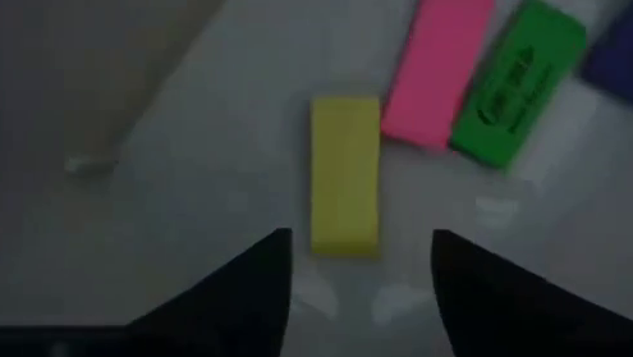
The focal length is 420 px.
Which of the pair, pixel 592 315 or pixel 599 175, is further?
pixel 599 175

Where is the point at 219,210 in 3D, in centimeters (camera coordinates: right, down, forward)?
(-3.0, 1.0, 13.2)

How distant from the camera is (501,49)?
116 millimetres

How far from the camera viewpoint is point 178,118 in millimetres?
129

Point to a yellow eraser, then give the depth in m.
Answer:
[345, 175], 0.124 m

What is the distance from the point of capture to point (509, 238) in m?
0.127

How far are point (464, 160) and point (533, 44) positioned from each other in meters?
0.038

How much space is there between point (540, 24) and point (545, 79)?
15 millimetres

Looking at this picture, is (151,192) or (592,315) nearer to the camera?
(592,315)

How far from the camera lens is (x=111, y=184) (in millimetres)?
131

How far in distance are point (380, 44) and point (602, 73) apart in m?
0.065

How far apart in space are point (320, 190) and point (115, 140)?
64 millimetres

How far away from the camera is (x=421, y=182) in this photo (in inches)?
5.00

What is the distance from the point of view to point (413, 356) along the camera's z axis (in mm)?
134

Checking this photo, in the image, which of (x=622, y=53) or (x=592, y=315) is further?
(x=622, y=53)

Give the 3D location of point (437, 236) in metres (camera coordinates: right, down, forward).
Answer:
(0.030, 0.014, 0.099)

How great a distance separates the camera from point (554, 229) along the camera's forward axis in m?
0.126

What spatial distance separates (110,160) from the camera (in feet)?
0.424
